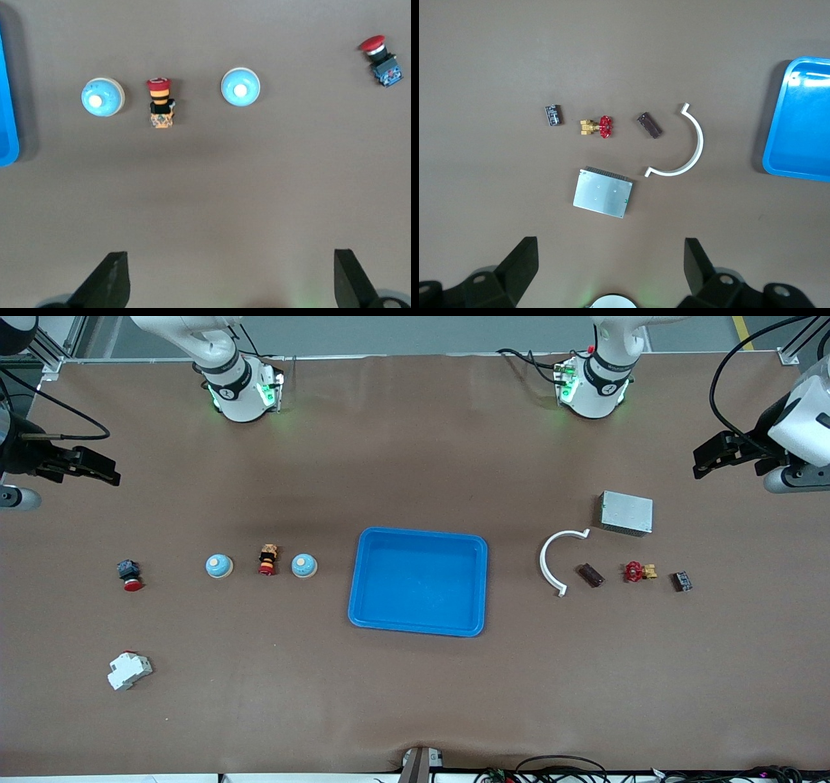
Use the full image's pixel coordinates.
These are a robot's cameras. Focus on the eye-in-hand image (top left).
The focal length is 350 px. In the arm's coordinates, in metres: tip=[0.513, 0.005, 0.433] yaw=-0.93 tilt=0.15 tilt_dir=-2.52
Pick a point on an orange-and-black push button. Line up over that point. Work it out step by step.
Orange-and-black push button: at (160, 101)
Where the gripper would land: (245, 99)
Gap right in the picture ≈ -0.135 m
Gap up in the picture ≈ -0.003 m
Picture right, in the arm's axes = (cos(yaw), sin(yaw)) = (cos(-0.93), sin(-0.93)) = (0.598, -0.802)
Picture up, in the arm's axes = (-sin(yaw), cos(yaw)) = (0.802, 0.598)
Move = gap right × picture right + gap up × picture up = -0.135 × (0.598, -0.802) + (-0.003) × (0.802, 0.598) = (-0.083, 0.106) m
Target = tip + move = (0.513, 0.005) + (-0.083, 0.106) = (0.430, 0.111) m
Length of the move = √((-0.083)² + 0.106²) = 0.135 m
Lined up already (within 0.02 m)? 0.135 ≥ 0.02, so no
